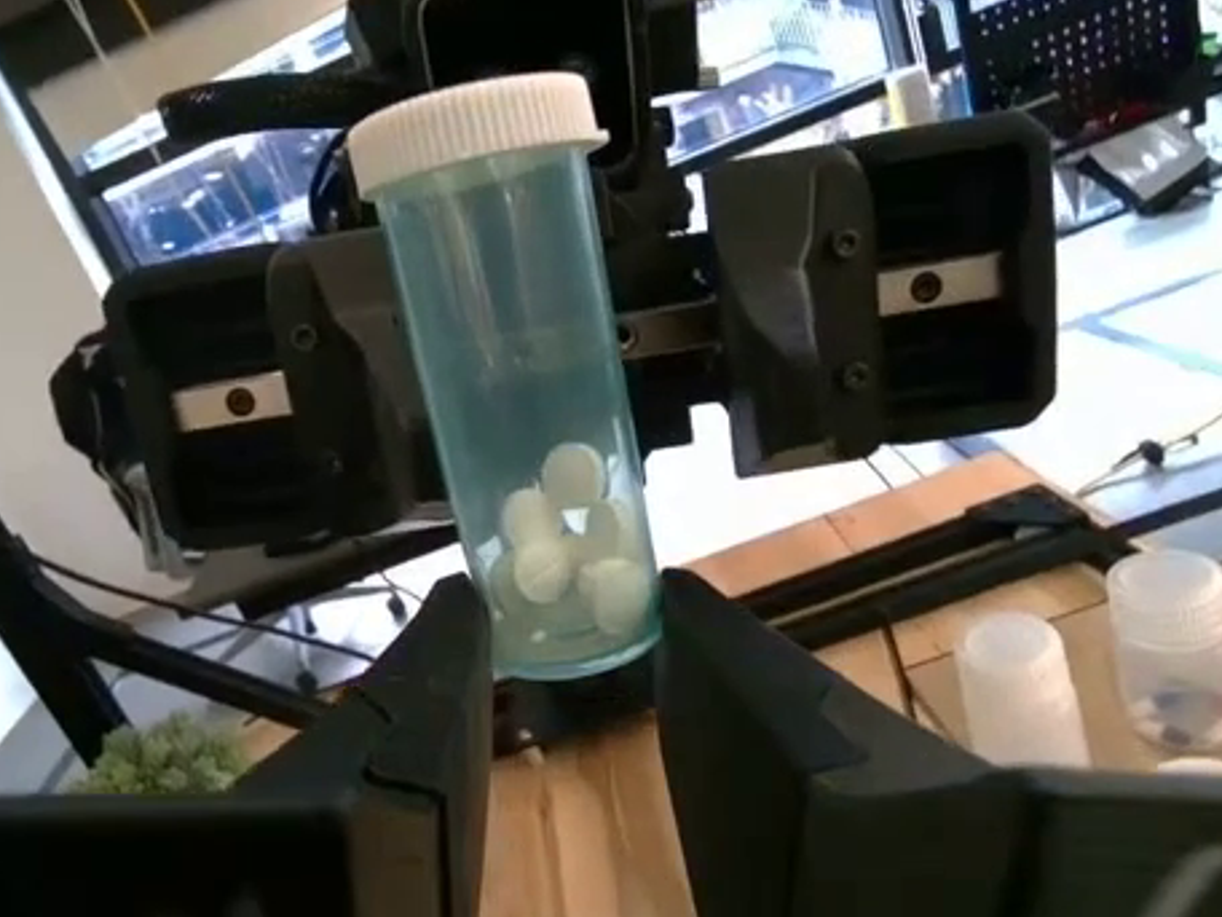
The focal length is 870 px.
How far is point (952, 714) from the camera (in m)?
0.345
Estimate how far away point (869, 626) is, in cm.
63.3
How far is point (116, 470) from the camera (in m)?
2.546
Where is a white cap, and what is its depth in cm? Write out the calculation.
Pixel: (510, 113)
Edge pixels: (349, 153), (591, 103)
Size in the image = sqrt((591 - 349)^2 + (153 - 103)^2) = 247 px
Physical size: about 2.9 cm
Depth = focal length * physical size / size in the image = 870 * 2.9 / 247 = 10.2 cm
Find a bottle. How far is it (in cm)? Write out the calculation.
Pixel: (467, 154)
Edge pixels: (459, 86), (625, 661)
Size in the image = sqrt((625 - 459)^2 + (661 - 86)^2) = 598 px
Physical size: about 7.0 cm
Depth = focal length * physical size / size in the image = 870 * 7.0 / 598 = 10.2 cm
